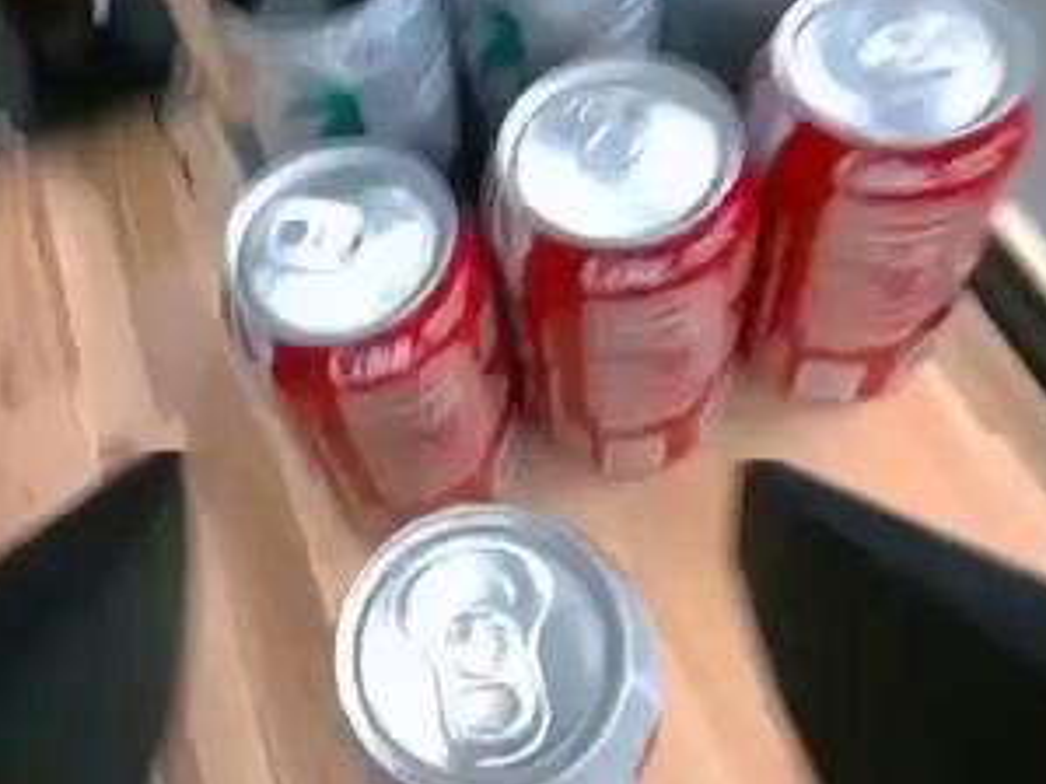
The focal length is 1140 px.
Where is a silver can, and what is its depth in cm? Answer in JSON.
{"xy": [495, 666], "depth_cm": 21.0}
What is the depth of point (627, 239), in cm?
24.5
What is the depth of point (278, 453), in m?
0.536
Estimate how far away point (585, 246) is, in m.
0.247
